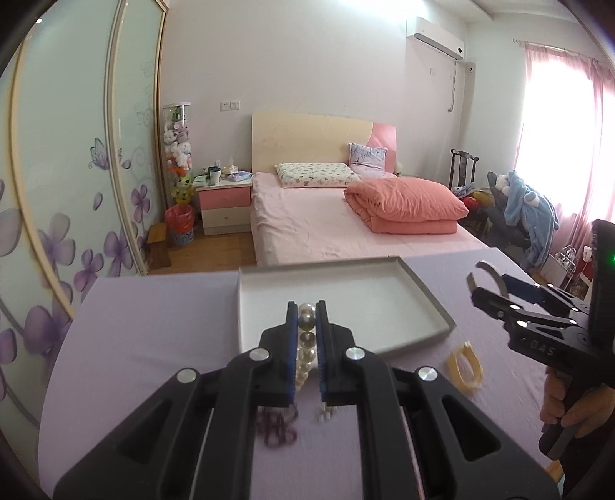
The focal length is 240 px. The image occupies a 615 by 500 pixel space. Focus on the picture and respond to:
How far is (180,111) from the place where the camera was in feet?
4.886

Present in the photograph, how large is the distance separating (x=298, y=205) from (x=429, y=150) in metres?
2.062

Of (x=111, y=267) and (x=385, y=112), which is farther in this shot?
(x=385, y=112)

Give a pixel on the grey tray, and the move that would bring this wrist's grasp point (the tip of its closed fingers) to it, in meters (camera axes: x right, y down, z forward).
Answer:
(434,303), offset (0.227, 0.057, 0.237)

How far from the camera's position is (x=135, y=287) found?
0.374m

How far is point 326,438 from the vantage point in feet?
0.672

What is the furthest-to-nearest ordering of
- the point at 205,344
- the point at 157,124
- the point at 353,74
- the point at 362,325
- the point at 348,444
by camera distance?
the point at 353,74, the point at 157,124, the point at 362,325, the point at 205,344, the point at 348,444

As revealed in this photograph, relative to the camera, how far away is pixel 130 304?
33.6 cm

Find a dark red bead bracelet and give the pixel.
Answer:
(274, 427)

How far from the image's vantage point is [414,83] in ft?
6.377

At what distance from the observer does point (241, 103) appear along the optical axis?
1.742 m

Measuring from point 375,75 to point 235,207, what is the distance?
192.0 cm

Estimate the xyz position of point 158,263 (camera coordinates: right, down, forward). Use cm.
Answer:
(-112.0, 9.4, 153.7)

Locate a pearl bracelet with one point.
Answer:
(305, 338)

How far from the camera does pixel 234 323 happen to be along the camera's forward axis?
34.2 centimetres

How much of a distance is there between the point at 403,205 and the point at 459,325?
96.6 centimetres

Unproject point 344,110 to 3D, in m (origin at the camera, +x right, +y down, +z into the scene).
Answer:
(0.365, -1.372, 1.996)

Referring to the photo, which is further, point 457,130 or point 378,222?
point 457,130

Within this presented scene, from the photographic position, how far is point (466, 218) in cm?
206.4

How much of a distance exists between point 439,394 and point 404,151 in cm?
283.0
